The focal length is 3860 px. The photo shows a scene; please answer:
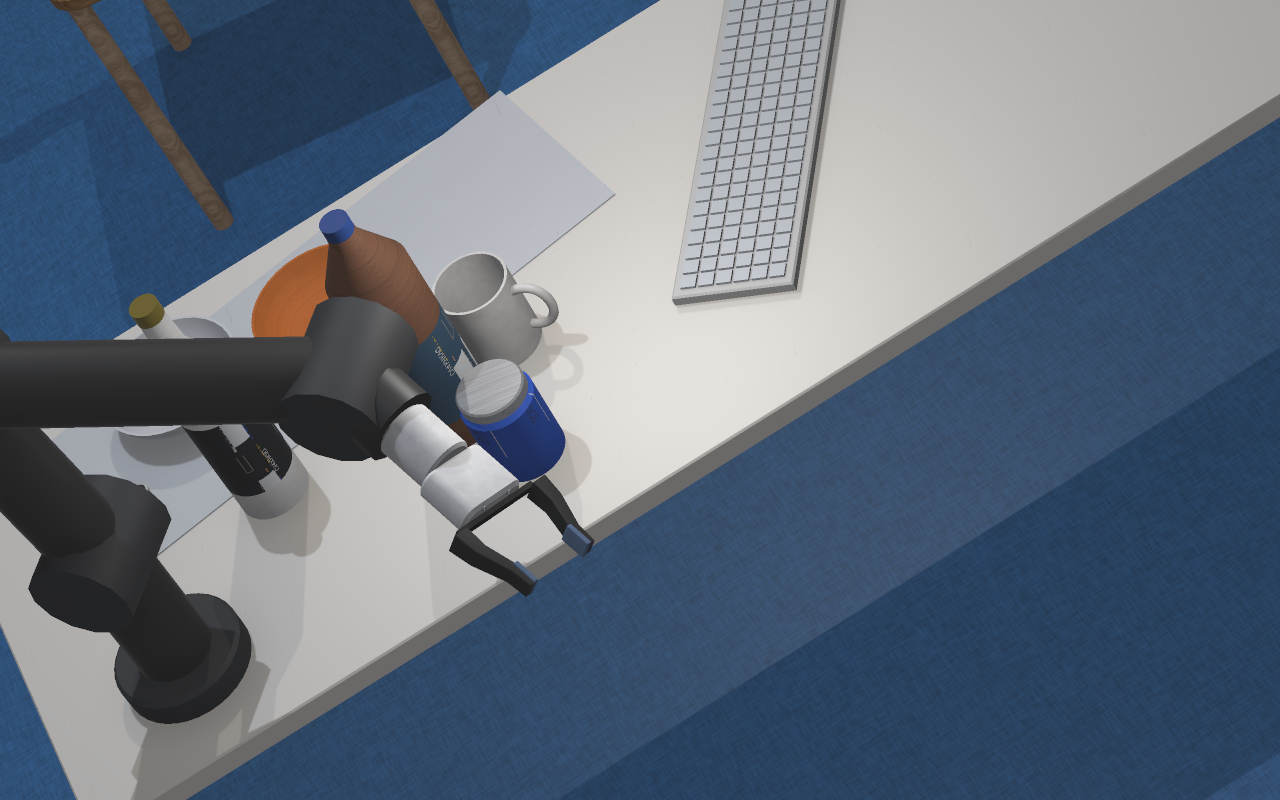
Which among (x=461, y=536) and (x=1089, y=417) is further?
(x=1089, y=417)

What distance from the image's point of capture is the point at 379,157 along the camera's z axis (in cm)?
510.8

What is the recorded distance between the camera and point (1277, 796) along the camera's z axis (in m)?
4.003

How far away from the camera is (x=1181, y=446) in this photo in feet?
14.205

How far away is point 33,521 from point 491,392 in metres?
0.465

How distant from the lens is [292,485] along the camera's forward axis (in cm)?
388.6

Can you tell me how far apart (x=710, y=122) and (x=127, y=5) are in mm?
1721

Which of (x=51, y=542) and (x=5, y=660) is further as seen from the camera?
(x=5, y=660)

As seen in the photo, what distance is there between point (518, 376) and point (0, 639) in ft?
4.284

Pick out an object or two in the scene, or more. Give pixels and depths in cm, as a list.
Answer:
- jar [510,418]: 373.6 cm
- mug [492,308]: 384.8 cm

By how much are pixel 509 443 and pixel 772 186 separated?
0.400m

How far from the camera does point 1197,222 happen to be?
452.5 cm

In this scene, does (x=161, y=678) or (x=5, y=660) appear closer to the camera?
(x=161, y=678)

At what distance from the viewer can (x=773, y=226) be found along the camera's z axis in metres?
3.876

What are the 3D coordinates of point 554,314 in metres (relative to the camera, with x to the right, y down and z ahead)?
(-0.086, -0.086, 3.880)

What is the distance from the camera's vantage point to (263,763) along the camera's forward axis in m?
4.530

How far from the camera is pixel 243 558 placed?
3881mm

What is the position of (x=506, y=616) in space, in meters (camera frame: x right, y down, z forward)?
(-0.157, 0.254, 4.534)
